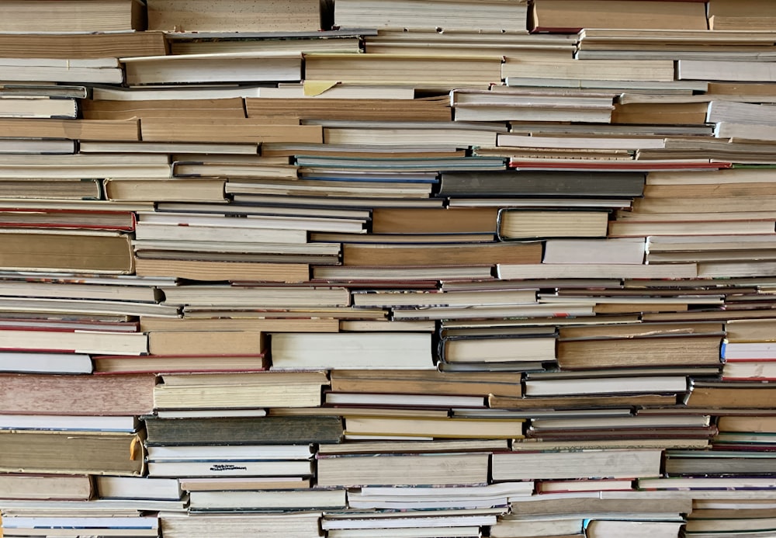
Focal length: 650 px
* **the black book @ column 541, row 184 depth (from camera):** 72.5 centimetres
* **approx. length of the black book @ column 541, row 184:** 22.7 centimetres
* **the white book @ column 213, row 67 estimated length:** 18.8 centimetres
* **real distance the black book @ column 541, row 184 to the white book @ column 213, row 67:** 38.1 centimetres
